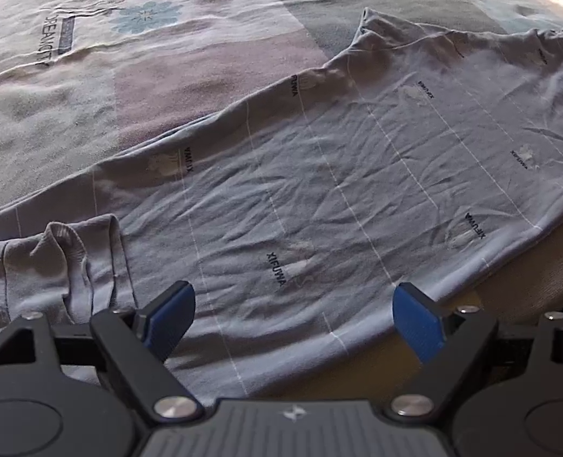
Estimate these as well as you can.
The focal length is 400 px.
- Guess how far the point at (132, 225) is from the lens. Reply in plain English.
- 213 mm, roughly.
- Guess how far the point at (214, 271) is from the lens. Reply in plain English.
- 202 mm, roughly.
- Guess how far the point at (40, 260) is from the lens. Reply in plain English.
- 181 mm, roughly.
